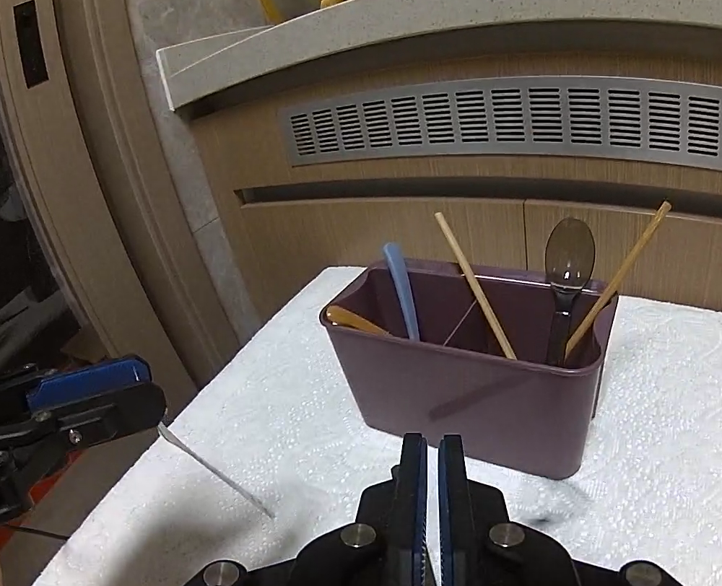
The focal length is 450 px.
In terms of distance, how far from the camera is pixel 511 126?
397 mm

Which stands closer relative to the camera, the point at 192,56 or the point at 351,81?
the point at 351,81

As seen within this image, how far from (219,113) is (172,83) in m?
0.10

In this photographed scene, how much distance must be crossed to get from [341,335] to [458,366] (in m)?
0.09

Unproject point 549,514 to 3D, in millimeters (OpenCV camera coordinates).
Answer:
(117, 142, 240)

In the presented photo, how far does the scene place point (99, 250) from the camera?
24.77 inches

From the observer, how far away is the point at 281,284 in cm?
73.3

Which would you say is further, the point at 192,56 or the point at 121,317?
the point at 121,317

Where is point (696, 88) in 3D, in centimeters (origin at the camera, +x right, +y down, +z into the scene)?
(27.7, -18.8, 27.2)

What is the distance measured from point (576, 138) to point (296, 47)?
31.9cm

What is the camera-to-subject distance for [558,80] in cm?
34.6

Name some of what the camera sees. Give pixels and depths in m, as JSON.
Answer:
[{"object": "dark spoon", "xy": [570, 267], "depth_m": 0.259}, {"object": "white-clothed table", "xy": [689, 455], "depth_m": 0.235}, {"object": "orange utensil", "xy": [357, 321], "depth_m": 0.306}, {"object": "blue spoon handle", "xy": [401, 292], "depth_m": 0.330}, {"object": "purple caddy", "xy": [472, 397], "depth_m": 0.259}]

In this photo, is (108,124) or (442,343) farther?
(108,124)

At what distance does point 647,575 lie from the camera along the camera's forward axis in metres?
0.05

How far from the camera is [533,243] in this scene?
0.45 metres

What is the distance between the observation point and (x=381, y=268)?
35.2cm

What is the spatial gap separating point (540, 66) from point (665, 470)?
0.36 metres

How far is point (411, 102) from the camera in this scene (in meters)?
0.44
